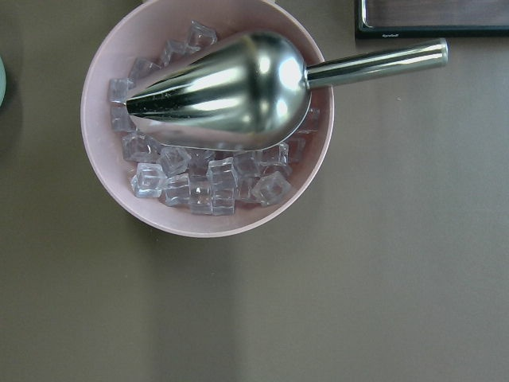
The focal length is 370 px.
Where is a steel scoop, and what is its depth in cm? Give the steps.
Pixel: (237, 95)
Opposite edges: (265, 31), (305, 116)
Size in the image = √((305 - 265)² + (116 - 31)²) = 94 px
Actual size ≈ 7.0 cm
Depth = focal length · actual size / size in the image = 370 · 7.0 / 94 = 27.6 cm
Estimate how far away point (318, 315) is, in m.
0.370
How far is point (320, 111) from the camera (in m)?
0.299
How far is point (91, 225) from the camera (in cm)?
38.5
